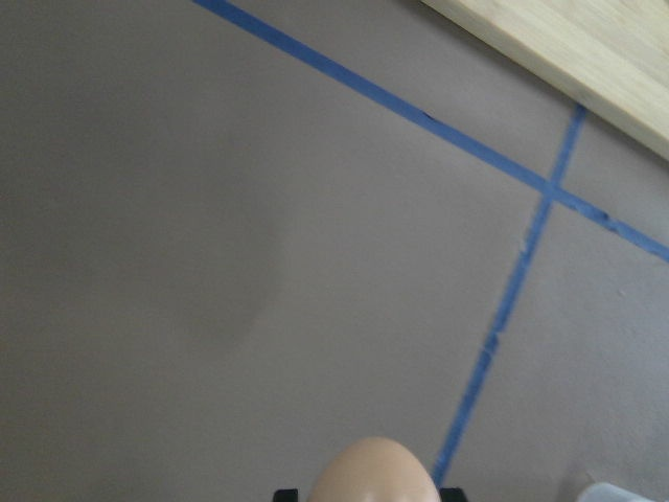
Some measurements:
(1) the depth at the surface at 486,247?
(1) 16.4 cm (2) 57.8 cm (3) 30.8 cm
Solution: 3
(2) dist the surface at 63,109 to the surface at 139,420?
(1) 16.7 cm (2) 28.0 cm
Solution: 1
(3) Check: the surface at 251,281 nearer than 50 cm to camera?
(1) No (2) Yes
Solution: 2
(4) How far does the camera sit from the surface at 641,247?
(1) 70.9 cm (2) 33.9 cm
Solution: 2
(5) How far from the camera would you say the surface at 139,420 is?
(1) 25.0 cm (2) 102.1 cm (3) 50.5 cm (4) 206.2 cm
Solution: 1
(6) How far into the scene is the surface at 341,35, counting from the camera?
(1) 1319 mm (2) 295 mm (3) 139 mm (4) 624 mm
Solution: 2
